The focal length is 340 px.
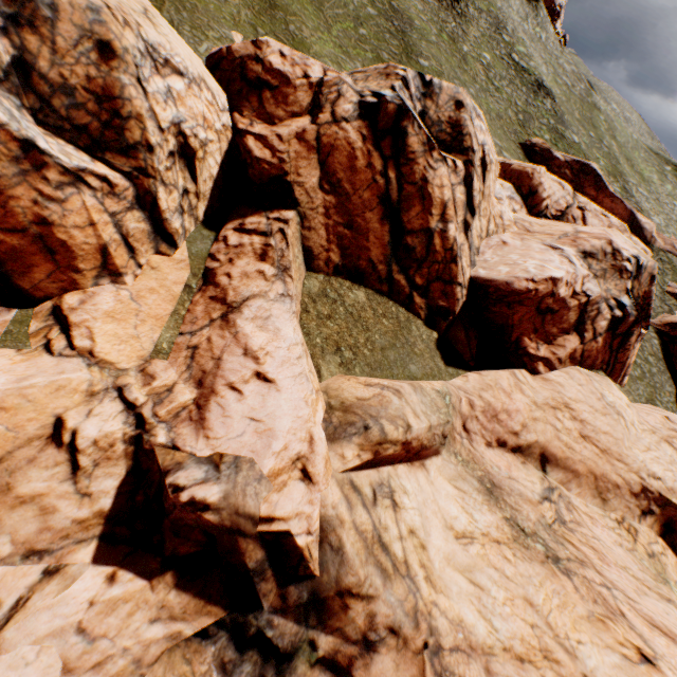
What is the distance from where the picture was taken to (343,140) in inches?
613

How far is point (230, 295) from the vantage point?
1329 cm

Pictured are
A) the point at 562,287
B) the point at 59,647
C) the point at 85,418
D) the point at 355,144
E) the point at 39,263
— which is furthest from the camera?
the point at 562,287

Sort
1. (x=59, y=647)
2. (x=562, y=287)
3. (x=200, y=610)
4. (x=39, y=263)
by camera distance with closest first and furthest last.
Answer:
(x=59, y=647) < (x=200, y=610) < (x=39, y=263) < (x=562, y=287)

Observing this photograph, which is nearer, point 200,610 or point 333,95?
point 200,610

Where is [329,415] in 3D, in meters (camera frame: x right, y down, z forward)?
(-0.31, 2.68, 11.84)

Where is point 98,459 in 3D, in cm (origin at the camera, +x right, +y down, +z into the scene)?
(-673, 340, 951)

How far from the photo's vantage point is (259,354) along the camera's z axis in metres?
12.1

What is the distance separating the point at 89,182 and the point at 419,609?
51.6ft

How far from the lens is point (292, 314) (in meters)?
14.2

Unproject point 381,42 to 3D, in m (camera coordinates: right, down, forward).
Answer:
(3.81, -26.31, 30.12)

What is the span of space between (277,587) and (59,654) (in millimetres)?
4746

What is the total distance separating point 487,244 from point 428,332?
26.9 feet

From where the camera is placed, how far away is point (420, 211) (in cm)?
1683

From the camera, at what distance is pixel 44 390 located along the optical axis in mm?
9500

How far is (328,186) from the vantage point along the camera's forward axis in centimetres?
1580

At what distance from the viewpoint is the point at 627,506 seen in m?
16.0

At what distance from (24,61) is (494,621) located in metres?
20.7

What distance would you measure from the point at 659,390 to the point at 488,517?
23.5 metres

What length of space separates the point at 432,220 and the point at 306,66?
31.1ft

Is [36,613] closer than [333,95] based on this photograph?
Yes

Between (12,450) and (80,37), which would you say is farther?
(80,37)

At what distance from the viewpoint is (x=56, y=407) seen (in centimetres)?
960
